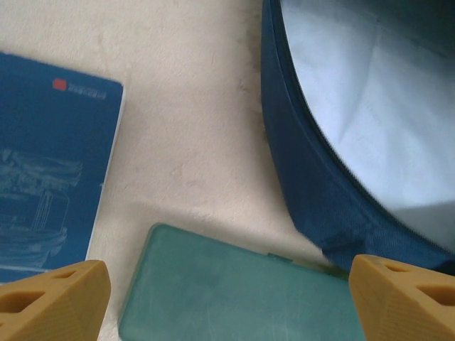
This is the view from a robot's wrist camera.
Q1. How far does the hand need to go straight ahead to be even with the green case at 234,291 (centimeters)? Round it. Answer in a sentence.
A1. Counting only the direction the gripper points, the green case at 234,291 is ahead of the jaw tips by 5 cm.

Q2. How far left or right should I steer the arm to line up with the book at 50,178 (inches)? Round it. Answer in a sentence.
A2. The side offset from the fingertips to the book at 50,178 works out to 4 in to the left.

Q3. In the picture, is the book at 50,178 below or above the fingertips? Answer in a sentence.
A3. The book at 50,178 appears above the fingertips in the picture.

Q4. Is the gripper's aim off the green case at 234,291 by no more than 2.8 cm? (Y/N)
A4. N

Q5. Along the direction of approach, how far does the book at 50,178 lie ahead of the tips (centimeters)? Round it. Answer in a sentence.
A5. Only counting the approach direction, the book at 50,178 is forward of the fingertip plane by 7 cm.

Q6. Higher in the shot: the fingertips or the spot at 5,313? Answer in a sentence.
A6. In the shot, the fingertips appear higher than the spot at 5,313.

